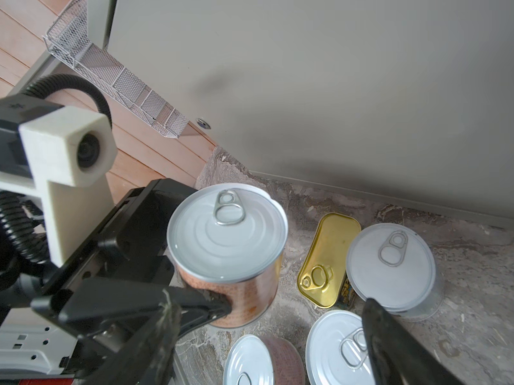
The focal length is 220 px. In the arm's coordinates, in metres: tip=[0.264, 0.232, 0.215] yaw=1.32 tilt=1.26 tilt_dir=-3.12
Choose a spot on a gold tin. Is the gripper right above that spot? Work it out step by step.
Gold tin: at (330, 257)
Going straight down, the gripper lands at: (392, 347)
Gap right in the picture ≈ -0.028 m
Gap up in the picture ≈ 0.081 m
Picture right, in the arm's axes = (cos(yaw), sin(yaw)) = (cos(1.32), sin(1.32)) = (0.248, 0.969)
Picture up, in the arm's axes = (-sin(yaw), cos(yaw)) = (-0.969, 0.248)
Move = gap right × picture right + gap up × picture up = -0.028 × (0.248, 0.969) + 0.081 × (-0.969, 0.248) = (-0.085, -0.007) m
Target = tip + move = (0.264, 0.232) + (-0.085, -0.007) = (0.179, 0.225) m
Length of the move = √((-0.085)² + (-0.007)²) = 0.085 m
Lined up (within 0.02 m)? 0.085 ≥ 0.02, so no
